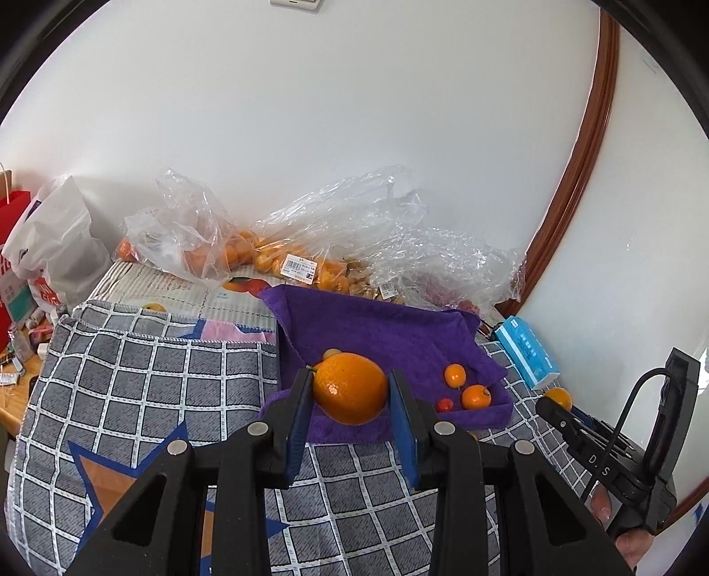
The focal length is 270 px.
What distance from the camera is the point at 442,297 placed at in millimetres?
504

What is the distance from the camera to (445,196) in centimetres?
52.4

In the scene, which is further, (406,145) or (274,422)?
(406,145)

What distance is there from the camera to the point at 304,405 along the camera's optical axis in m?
0.094

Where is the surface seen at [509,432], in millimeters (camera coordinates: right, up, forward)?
(240, -187, 329)

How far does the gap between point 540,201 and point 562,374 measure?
1.560 ft

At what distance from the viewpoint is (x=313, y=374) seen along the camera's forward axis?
114mm

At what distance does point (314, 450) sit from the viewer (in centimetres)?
23.2

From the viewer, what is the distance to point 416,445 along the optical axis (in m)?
0.071

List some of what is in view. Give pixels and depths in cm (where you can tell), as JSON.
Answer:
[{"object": "white bag", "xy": [58, 244]}, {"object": "purple-towel tray", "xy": [380, 328], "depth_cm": 42.3}, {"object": "tiny red fruit", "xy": [445, 403], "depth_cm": 31.3}]

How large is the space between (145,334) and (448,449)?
32.0 centimetres

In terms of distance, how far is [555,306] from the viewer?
1.986 ft

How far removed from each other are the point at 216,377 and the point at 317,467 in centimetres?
13.6

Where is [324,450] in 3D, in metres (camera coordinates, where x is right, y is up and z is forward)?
(-0.025, -0.136, 0.235)

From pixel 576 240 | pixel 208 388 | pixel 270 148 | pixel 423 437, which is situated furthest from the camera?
pixel 576 240

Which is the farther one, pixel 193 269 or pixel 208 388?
pixel 193 269

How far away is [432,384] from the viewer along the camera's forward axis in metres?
0.359

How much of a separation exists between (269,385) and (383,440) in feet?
0.440
